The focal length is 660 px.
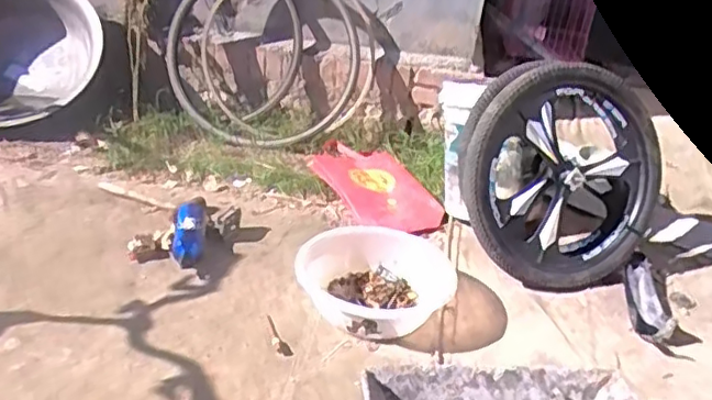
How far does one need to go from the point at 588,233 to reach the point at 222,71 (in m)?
1.117

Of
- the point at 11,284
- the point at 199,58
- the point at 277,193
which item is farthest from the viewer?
the point at 199,58

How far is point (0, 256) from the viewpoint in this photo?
4.764ft

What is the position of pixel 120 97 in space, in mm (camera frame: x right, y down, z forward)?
(-677, -295, 1906)

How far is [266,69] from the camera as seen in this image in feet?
6.339

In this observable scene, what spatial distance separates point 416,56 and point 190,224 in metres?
0.827

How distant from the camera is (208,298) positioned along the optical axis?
4.595 feet

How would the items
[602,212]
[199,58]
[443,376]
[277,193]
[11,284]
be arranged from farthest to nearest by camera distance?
[199,58], [277,193], [602,212], [11,284], [443,376]

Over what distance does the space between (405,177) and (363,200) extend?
0.159 meters

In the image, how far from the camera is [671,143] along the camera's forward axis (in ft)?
6.813

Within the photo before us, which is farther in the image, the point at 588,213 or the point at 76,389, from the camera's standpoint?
the point at 588,213

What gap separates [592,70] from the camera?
4.638 feet

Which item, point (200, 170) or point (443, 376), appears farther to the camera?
point (200, 170)

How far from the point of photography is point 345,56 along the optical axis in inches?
74.18

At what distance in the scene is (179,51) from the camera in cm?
190.8

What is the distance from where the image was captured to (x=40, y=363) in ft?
3.917

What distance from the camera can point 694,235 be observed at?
174.5 cm

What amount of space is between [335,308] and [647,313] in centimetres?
69.1

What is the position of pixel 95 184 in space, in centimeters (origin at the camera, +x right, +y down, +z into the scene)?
(-68.1, -4.2, 173.3)

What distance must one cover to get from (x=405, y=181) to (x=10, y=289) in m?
0.970

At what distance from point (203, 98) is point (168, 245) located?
655 millimetres

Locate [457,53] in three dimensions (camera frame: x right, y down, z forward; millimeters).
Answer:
(291, -420, 1902)

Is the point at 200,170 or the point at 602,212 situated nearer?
the point at 602,212
